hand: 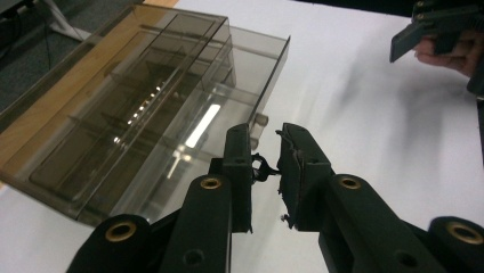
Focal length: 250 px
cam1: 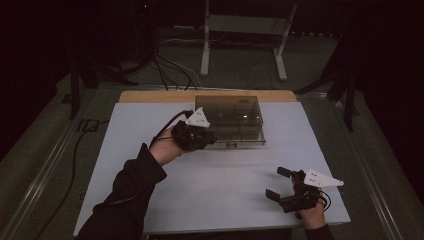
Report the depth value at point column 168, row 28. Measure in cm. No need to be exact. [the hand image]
28 centimeters
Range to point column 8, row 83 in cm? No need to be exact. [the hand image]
137 centimeters
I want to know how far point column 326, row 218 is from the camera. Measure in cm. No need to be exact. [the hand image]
7 centimeters
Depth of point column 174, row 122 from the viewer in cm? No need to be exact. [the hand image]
22 centimeters
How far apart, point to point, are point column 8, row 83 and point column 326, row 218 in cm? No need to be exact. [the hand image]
188 centimeters
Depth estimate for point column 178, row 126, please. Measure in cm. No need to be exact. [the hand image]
23 centimeters
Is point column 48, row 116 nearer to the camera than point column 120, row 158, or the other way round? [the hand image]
point column 120, row 158
